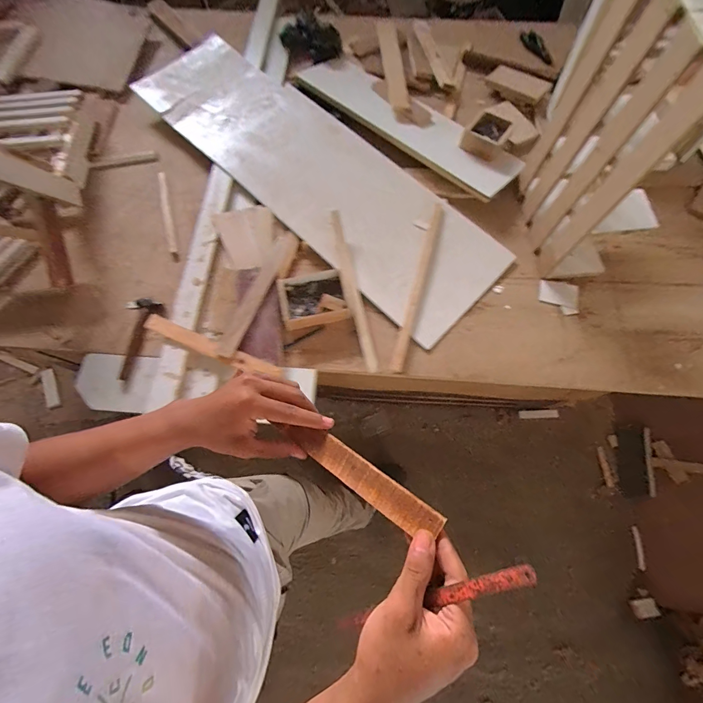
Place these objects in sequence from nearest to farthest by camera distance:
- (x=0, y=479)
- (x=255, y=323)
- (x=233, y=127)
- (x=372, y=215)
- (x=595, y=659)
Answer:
1. (x=0, y=479)
2. (x=255, y=323)
3. (x=372, y=215)
4. (x=233, y=127)
5. (x=595, y=659)

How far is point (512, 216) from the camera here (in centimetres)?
80.5

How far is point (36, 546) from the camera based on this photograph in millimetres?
223

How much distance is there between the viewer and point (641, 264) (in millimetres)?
762

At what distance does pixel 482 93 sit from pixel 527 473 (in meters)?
1.338

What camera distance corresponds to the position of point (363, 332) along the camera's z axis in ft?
2.330

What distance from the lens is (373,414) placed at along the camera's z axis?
55.84 inches

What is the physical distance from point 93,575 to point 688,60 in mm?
814

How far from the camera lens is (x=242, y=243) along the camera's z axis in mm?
772

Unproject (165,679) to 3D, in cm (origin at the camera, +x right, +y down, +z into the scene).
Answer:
(-15.3, 27.0, 27.7)

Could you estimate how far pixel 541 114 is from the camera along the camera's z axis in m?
0.903

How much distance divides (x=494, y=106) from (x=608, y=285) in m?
0.566

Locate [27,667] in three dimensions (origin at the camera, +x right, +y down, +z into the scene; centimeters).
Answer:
(-17.5, 17.1, 18.2)

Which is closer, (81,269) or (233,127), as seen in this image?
(81,269)

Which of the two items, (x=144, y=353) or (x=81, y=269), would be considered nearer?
(x=144, y=353)

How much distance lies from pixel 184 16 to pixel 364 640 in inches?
71.51

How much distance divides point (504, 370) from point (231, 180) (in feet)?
2.586

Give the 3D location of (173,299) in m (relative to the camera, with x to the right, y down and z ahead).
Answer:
(-0.404, -0.119, 0.768)

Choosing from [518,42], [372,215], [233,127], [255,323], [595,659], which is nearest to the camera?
[255,323]

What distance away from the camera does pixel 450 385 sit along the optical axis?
4.235 feet

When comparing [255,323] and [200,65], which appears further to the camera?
[200,65]

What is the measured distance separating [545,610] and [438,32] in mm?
1920

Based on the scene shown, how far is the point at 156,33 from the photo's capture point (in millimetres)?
1050
